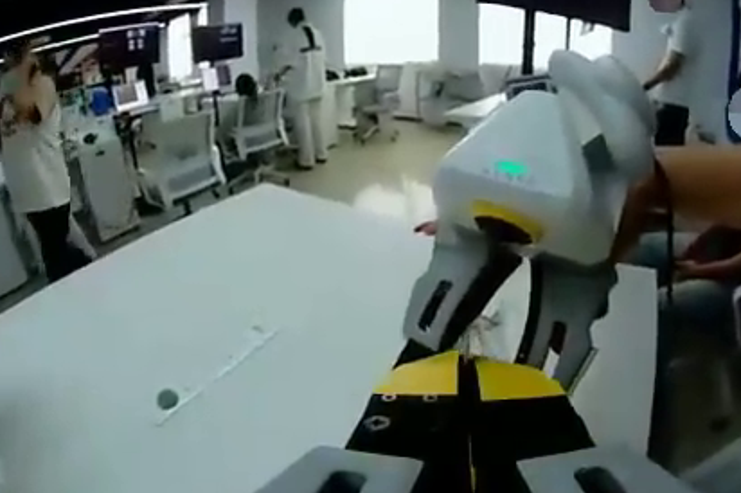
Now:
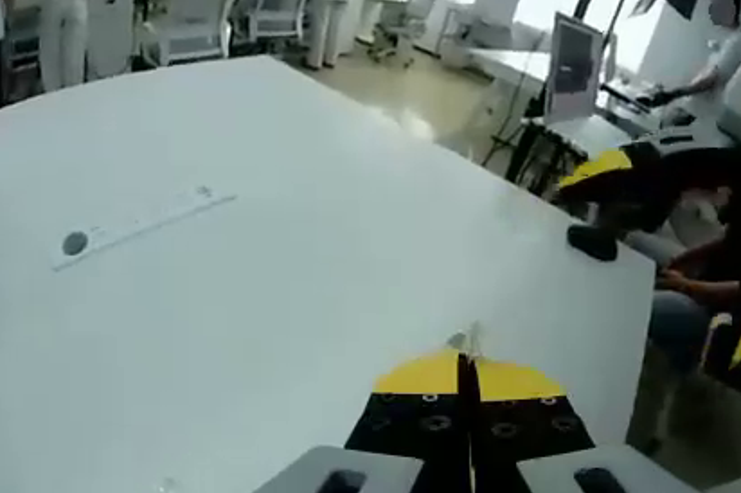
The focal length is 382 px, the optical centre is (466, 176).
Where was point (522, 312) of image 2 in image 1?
hidden
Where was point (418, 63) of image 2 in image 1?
[403, 133]
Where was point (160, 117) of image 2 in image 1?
[195, 272]
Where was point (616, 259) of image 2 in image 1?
[618, 282]
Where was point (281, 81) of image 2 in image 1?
[287, 207]
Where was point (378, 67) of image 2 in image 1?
[367, 147]
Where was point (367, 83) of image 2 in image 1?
[362, 166]
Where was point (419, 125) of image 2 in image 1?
[422, 190]
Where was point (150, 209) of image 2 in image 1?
[219, 356]
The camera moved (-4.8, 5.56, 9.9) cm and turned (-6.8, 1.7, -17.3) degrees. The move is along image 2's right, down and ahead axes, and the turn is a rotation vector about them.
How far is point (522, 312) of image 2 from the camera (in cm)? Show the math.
In image 1: hidden, so can't triangulate
Depth by eye ≈ 45.0 cm
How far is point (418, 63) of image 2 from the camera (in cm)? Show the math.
In image 1: (403, 133)
Lens distortion: small
Without the rotation = (403, 133) rotated by (6.8, -1.7, 17.3) degrees = (413, 67)
Disparity in x = 413 − 418 = -5 px, too small to triangulate
Depth by eye ≈ 470.6 cm
